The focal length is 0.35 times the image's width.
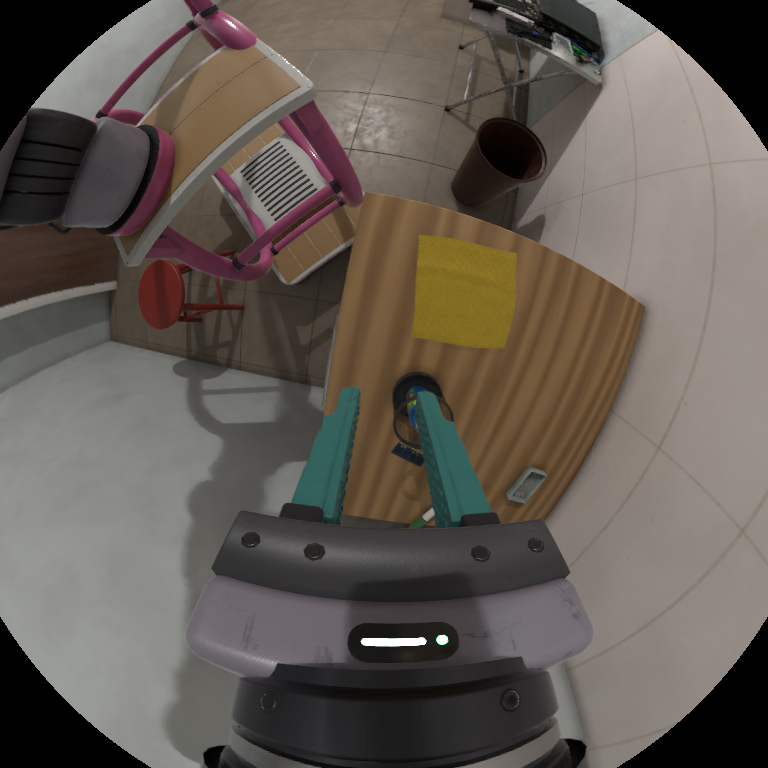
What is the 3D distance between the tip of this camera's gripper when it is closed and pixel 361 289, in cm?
26.5

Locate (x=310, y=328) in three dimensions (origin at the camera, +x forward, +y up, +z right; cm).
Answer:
(129.4, 27.6, -36.6)

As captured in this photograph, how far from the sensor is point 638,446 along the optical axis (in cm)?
35.9

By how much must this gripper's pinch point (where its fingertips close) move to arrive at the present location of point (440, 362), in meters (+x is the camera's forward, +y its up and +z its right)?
(0.256, 0.045, 0.088)

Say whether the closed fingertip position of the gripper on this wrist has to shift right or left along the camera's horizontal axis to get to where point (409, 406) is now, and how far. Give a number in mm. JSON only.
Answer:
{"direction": "right", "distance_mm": 34}

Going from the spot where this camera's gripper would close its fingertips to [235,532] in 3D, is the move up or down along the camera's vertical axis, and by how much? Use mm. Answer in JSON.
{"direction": "down", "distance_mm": 24}

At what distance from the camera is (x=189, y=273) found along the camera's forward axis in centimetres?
116.2

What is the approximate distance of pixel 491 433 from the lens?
0.473 metres

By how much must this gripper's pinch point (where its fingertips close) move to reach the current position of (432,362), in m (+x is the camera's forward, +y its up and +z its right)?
(0.256, 0.045, 0.075)

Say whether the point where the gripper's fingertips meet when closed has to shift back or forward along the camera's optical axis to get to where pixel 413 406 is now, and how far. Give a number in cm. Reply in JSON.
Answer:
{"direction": "forward", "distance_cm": 20.6}

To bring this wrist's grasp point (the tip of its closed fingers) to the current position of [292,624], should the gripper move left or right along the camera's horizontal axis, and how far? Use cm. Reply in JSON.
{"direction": "left", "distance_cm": 1.8}

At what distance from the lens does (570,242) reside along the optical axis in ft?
2.113

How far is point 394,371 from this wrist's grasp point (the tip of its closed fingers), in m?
0.265

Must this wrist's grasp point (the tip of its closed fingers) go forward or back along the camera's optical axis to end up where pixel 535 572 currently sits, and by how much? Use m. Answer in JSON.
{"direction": "back", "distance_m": 0.125}

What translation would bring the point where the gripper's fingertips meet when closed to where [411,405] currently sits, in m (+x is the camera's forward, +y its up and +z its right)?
(0.213, -0.019, 0.036)

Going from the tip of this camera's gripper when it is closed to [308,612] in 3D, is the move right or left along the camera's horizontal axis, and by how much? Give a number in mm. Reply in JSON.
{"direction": "left", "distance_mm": 16}

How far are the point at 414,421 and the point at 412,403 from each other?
0.032 m

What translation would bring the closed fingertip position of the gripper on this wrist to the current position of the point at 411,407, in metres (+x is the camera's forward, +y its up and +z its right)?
(0.208, -0.022, 0.036)
